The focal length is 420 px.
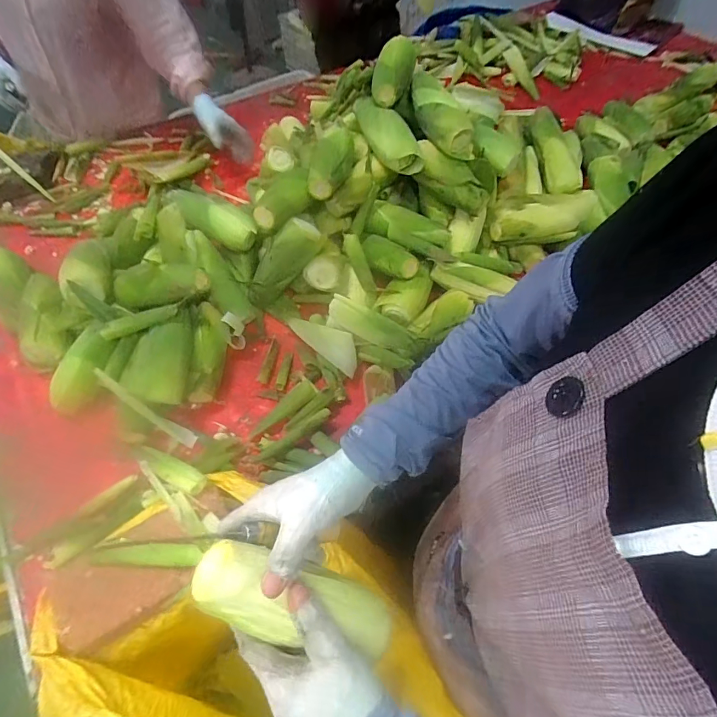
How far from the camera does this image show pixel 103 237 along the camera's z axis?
922 millimetres

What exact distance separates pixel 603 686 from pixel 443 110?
0.82 metres

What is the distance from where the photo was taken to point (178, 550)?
54.9 centimetres

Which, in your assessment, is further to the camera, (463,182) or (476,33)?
(476,33)

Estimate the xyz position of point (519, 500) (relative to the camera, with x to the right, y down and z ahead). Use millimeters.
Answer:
(93, 82, 244)

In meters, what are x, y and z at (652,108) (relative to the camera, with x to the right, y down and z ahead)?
(0.713, -0.606, 1.022)

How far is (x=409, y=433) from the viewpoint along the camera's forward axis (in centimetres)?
39.2

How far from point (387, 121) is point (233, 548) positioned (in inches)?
30.26

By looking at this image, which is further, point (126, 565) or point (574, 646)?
point (126, 565)

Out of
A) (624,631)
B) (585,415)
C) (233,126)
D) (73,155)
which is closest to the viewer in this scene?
(624,631)

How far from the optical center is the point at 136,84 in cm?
104.5

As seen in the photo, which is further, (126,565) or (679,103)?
(679,103)

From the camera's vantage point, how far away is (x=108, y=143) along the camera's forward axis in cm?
110.2

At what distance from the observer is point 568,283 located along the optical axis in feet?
1.04

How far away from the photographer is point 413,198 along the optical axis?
930 mm

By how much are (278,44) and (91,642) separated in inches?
104.87

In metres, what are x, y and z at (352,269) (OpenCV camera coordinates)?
(-0.012, -0.175, 0.834)

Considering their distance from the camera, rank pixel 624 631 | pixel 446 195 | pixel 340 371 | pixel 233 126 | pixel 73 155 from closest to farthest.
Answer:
pixel 624 631, pixel 340 371, pixel 446 195, pixel 233 126, pixel 73 155

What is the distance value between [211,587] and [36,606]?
42.3 cm

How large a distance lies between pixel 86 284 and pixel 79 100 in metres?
0.68

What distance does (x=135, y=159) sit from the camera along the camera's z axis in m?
1.00

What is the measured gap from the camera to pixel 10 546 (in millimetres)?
605

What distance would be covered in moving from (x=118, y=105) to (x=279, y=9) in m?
1.35
